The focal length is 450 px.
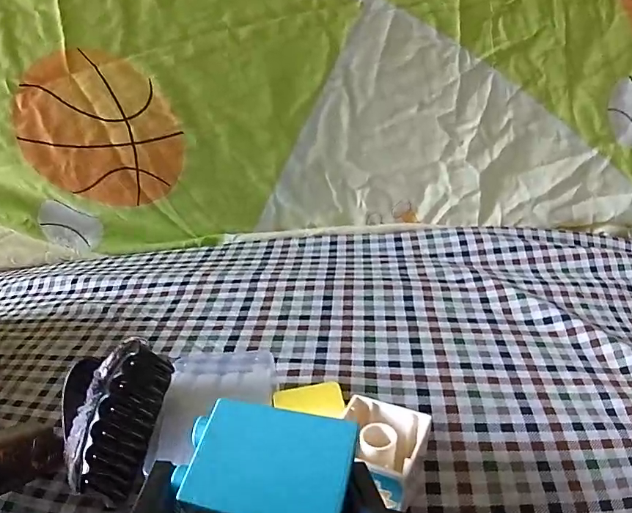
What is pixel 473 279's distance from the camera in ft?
1.07

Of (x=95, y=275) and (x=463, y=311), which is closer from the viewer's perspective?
(x=463, y=311)

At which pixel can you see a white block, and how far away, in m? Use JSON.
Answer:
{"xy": [391, 440], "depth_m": 0.146}

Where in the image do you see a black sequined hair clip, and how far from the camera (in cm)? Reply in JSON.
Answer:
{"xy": [115, 431], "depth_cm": 16.0}

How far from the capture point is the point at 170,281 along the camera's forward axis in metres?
0.35

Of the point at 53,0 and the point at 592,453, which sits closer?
the point at 592,453

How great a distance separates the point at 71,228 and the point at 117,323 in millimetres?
166

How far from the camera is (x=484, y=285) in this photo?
0.32 meters

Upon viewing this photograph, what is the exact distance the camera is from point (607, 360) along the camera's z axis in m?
0.24

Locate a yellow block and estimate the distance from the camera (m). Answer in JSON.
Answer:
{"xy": [311, 398], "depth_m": 0.185}

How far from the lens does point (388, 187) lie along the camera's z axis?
40.0 cm

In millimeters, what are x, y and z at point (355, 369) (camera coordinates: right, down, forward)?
(22, 62, 242)

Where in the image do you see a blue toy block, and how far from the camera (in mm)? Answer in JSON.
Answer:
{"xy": [270, 476], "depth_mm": 93}

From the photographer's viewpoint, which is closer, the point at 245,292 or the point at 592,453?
the point at 592,453

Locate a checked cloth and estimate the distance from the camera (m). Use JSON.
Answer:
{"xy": [581, 440], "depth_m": 0.183}

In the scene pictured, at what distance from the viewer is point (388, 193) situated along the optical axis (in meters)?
0.40

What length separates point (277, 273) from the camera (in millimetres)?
349

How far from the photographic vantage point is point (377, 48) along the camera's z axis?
33.7cm

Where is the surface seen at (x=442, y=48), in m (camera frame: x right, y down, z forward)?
(0.106, -0.175, 0.335)

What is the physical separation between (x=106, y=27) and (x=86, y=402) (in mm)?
301

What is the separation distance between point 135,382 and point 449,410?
0.15 m

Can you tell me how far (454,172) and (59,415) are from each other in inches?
14.02
